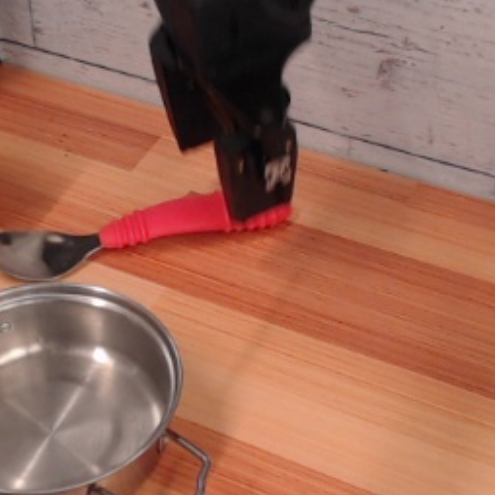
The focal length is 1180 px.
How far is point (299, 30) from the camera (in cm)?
44.2
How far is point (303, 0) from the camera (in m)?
0.43
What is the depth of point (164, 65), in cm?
48.2
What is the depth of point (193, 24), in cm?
42.2
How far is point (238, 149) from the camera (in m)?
0.44
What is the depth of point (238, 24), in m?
0.43
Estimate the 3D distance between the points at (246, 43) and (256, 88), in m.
0.02
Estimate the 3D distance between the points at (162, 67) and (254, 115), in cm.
7.3
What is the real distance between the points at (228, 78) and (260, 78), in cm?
1.2
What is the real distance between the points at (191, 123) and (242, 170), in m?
0.08
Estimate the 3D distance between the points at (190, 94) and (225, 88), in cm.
6.6
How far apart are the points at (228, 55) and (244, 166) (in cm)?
4.1
